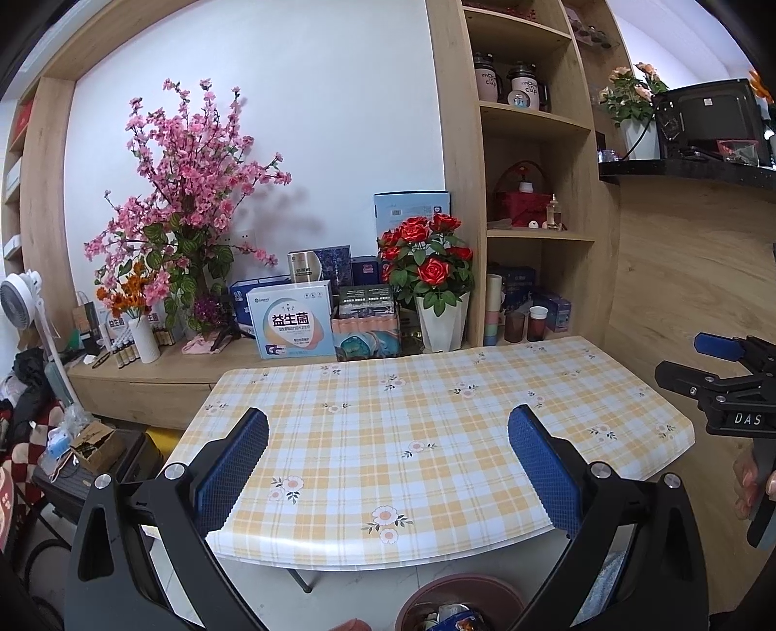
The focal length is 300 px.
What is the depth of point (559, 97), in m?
0.720
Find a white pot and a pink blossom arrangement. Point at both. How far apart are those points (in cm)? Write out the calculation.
White pot: pixel (443, 334), depth: about 89.7 cm
Pink blossom arrangement: pixel (203, 176), depth: about 73.3 cm
Difference across the image: about 89.9 cm
Depth difference = 89.7 - 73.3 = 16.4 cm
Distance = sqrt(difference across the image^2 + depth difference^2) = sqrt(89.9^2 + 16.4^2) = 91.4 cm
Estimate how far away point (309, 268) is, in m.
0.977
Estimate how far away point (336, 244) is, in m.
1.121
